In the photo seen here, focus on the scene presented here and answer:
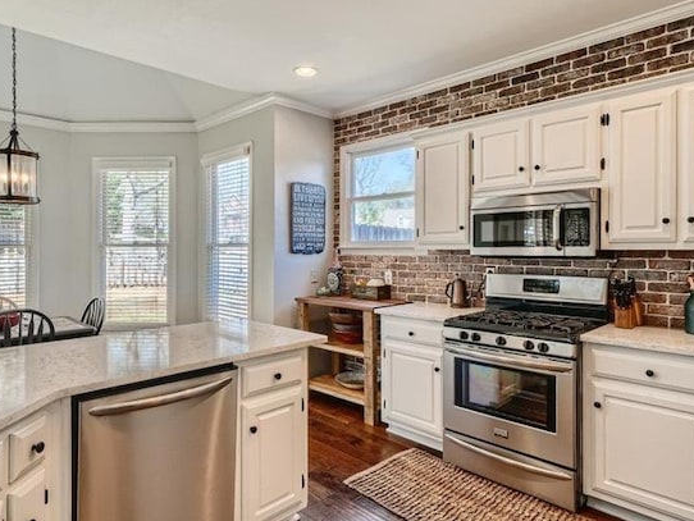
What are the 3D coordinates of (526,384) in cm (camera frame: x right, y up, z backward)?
(102, -71, -254)

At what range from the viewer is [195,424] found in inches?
69.8

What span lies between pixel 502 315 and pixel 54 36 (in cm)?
337

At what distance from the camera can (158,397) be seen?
1.65 m

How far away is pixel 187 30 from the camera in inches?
107

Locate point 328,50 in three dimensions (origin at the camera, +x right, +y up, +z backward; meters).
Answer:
(-0.13, 1.44, -3.05)

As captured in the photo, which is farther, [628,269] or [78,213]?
[78,213]

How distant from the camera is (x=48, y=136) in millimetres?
4667

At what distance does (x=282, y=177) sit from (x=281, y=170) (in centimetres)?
6

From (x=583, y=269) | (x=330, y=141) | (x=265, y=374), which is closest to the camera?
(x=265, y=374)

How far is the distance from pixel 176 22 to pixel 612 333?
120 inches

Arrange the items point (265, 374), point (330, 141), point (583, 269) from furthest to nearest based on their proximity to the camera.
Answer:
point (330, 141)
point (583, 269)
point (265, 374)

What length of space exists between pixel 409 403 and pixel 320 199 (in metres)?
2.08

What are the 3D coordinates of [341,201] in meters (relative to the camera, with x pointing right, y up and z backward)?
(-0.06, 0.58, -4.40)

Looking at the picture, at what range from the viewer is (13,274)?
4.45m

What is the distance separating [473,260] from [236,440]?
90.5 inches

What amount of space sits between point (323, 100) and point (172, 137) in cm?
191

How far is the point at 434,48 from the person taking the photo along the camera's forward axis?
3.04 meters

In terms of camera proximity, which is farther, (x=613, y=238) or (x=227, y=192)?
(x=227, y=192)

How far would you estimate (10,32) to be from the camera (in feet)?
12.5

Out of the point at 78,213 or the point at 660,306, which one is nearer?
the point at 660,306

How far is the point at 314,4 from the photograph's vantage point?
2.47 metres

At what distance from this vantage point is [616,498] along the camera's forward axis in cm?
231
